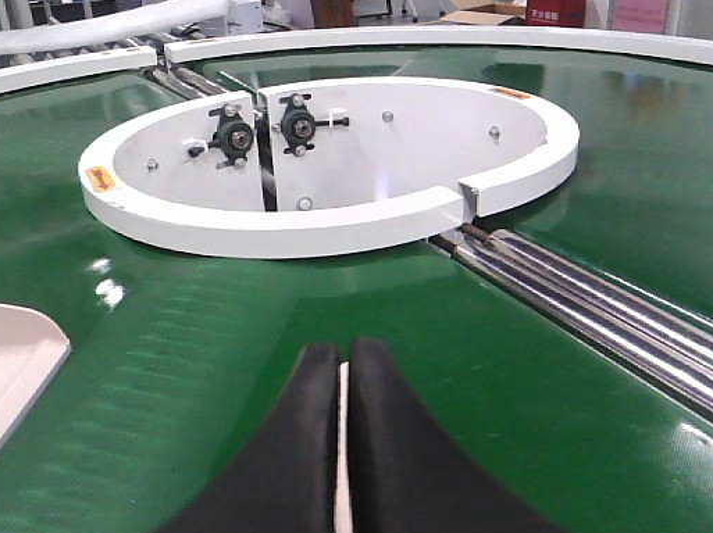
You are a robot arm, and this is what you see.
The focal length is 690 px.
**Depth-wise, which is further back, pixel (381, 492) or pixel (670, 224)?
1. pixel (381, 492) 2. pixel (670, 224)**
2

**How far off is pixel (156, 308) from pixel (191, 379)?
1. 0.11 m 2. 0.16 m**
1

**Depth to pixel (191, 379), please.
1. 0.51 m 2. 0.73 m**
1

